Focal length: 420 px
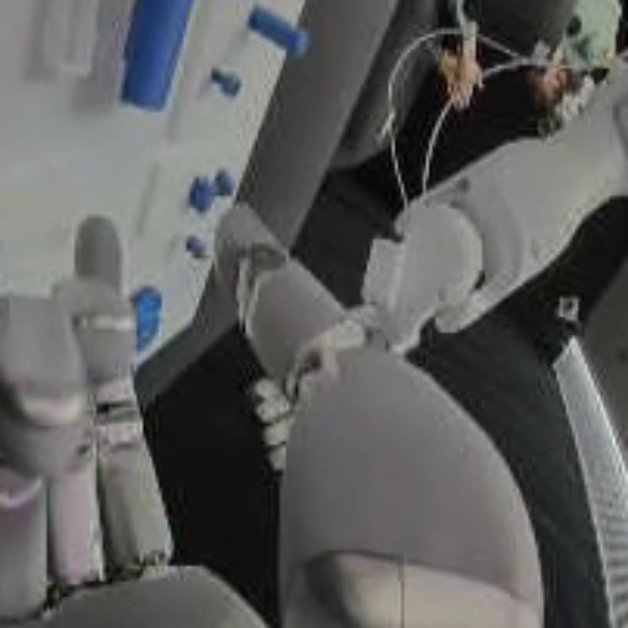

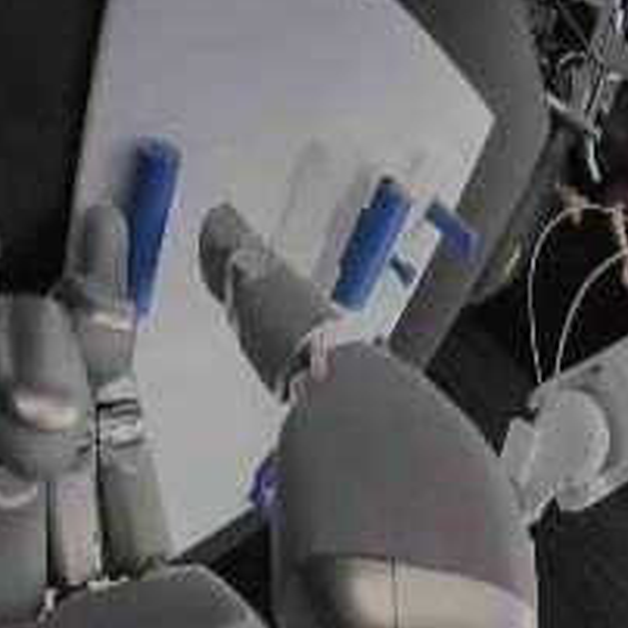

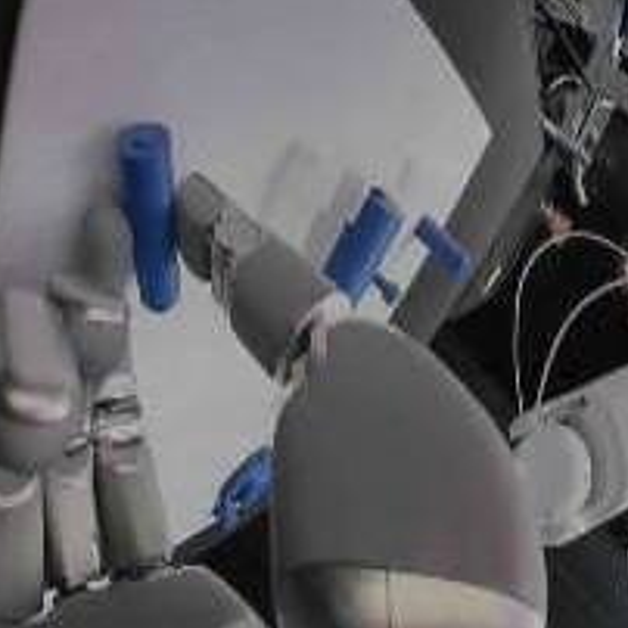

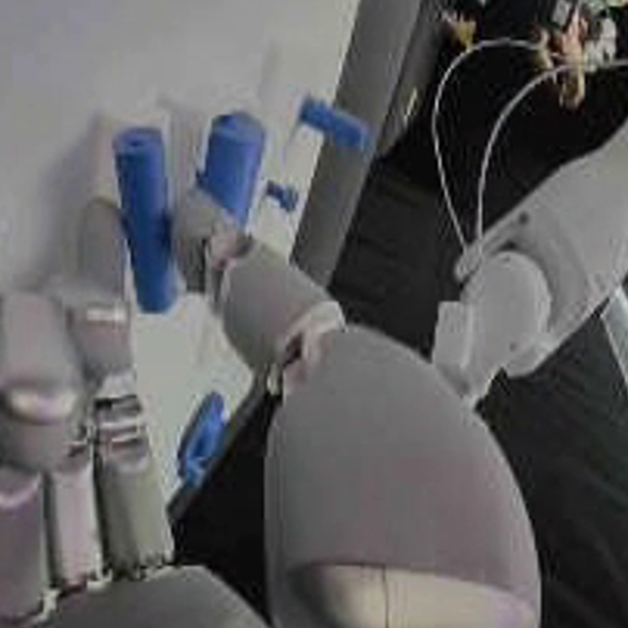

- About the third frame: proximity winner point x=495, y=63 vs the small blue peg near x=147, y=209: small blue peg near x=147, y=209
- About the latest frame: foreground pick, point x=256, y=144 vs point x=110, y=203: point x=110, y=203
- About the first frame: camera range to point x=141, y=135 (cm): 23.2
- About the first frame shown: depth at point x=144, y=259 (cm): 31.4
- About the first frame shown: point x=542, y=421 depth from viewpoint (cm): 227.5
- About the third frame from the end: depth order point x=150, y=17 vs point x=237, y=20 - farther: point x=237, y=20
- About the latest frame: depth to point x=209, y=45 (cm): 14.7
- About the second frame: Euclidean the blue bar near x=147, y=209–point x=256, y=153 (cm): 5.9
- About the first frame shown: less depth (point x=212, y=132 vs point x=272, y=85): point x=212, y=132
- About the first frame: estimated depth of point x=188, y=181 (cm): 31.6
